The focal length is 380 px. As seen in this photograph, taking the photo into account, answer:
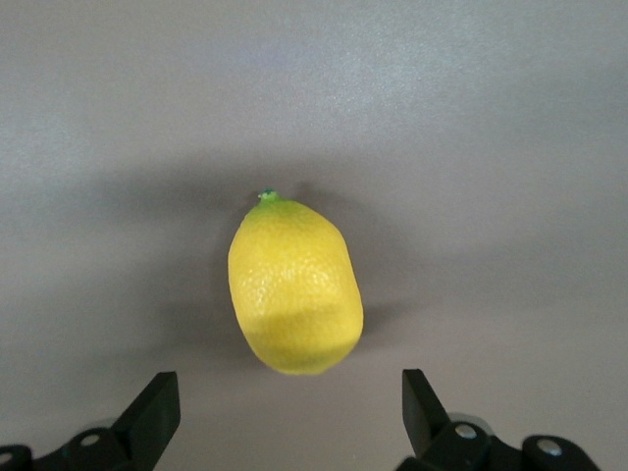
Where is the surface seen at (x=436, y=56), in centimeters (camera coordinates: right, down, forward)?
(5.9, -8.9, 18.6)

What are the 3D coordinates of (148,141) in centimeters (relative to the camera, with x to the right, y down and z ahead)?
(-8.7, -4.9, 19.5)

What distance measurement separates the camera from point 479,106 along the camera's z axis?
0.632ft

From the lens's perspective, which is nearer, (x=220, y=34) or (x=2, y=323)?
(x=220, y=34)

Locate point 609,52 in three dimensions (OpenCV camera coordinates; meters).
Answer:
(0.145, -0.091, 0.186)

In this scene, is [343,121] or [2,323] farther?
[2,323]

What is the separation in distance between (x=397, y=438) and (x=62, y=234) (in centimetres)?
24.0

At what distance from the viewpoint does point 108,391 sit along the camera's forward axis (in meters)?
0.236

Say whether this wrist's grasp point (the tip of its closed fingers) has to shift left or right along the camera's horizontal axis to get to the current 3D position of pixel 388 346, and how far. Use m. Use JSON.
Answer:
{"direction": "right", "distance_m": 0.054}

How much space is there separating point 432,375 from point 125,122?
22.8 centimetres

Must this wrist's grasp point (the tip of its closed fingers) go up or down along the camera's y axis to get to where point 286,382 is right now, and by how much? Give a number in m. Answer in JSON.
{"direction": "down", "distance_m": 0.031}

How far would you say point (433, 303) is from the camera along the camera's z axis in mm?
222

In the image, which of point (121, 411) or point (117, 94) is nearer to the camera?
point (117, 94)

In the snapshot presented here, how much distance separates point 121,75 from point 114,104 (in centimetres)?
1.5

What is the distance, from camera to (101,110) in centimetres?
19.1

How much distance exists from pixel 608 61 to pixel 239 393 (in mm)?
273

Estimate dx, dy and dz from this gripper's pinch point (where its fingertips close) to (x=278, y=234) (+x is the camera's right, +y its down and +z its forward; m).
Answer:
(-0.006, -0.061, 0.004)

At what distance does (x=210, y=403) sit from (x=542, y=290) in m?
0.214

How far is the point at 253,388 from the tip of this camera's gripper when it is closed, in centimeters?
8.6

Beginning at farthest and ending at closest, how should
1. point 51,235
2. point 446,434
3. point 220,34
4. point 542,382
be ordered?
point 542,382 > point 51,235 > point 220,34 > point 446,434

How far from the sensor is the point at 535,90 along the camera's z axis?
0.626 ft

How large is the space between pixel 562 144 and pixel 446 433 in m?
0.168

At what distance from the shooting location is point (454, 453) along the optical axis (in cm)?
9.5

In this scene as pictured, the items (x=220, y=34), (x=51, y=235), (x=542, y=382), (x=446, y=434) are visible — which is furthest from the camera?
(x=542, y=382)

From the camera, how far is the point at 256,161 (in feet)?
0.653

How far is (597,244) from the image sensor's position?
214mm

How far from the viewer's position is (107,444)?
10.1 centimetres
